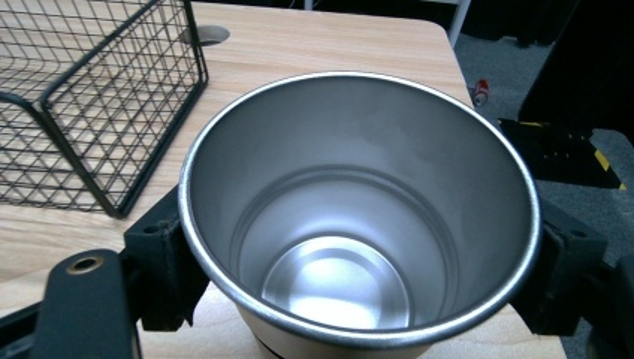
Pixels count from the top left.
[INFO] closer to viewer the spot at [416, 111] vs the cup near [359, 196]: the spot at [416, 111]
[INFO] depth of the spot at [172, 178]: 19.5 cm
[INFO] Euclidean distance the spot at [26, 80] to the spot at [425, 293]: 33.5 cm
